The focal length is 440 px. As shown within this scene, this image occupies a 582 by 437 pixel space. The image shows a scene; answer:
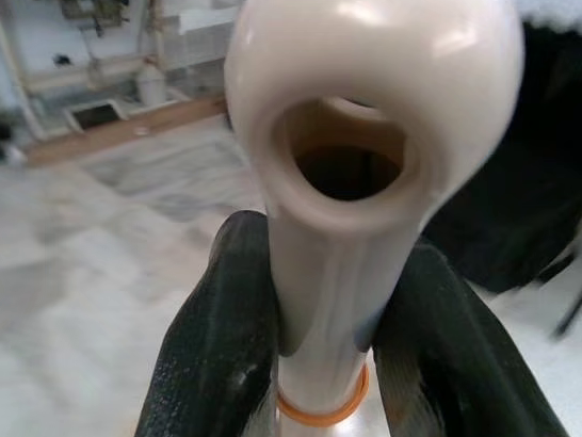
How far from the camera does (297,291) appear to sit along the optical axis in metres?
0.07

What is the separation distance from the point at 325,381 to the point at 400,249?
42 mm

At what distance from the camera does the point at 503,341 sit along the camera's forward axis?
2.70 inches

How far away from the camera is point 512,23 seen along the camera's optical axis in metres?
0.06

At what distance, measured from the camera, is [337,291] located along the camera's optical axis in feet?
0.21

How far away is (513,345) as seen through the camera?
6.9 cm

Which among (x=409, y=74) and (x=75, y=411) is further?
(x=75, y=411)

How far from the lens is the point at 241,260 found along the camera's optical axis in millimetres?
74

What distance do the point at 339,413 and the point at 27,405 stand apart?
3.598 feet

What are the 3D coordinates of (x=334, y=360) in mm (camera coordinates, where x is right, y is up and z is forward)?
(8, -27, 83)

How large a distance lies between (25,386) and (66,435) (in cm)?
17.1

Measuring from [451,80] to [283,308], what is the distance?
4.4 cm

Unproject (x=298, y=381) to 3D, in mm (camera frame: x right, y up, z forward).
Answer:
(2, -34, 92)

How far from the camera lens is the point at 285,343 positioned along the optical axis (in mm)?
82

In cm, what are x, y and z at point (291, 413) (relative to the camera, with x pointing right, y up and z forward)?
(0.0, -4.6, 10.3)

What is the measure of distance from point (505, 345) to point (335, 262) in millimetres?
31

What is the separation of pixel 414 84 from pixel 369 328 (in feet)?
0.14

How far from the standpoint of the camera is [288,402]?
10.1cm

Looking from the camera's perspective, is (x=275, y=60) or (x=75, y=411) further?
(x=75, y=411)

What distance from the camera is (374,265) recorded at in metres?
0.06

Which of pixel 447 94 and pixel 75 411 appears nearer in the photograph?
pixel 447 94
